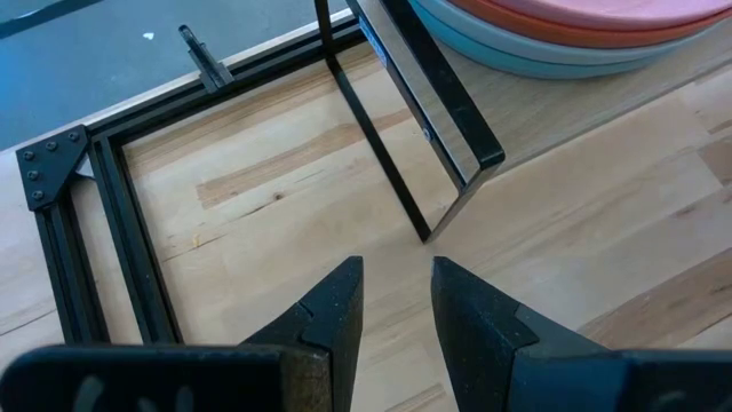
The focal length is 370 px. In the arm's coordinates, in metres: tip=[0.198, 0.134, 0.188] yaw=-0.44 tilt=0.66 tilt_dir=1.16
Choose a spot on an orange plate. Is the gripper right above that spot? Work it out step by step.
Orange plate: at (557, 33)
Where the gripper would land: (388, 310)
Gap right in the image ≈ 0.065 m
Gap up in the image ≈ 0.096 m
Image right, in the arm's axes = (cos(yaw), sin(yaw)) = (cos(-0.44), sin(-0.44)) = (0.905, -0.426)
Image up, in the arm's axes = (-sin(yaw), cos(yaw)) = (0.426, 0.905)
Move = gap right × image right + gap up × image up = 0.065 × (0.905, -0.426) + 0.096 × (0.426, 0.905) = (0.100, 0.059) m
Target = tip + move = (0.198, 0.134) + (0.100, 0.059) = (0.298, 0.193) m
Length of the move = √(0.100² + 0.059²) = 0.116 m
Lined up (within 0.02 m)? 0.116 ≥ 0.02, so no
